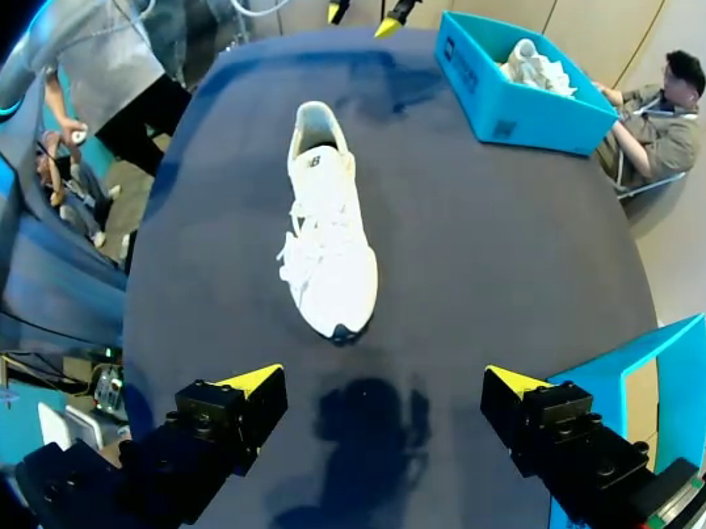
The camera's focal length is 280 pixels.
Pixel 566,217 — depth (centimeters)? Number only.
36.7
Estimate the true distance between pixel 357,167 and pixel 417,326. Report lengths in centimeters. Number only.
25.4
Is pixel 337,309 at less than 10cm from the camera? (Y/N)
N.
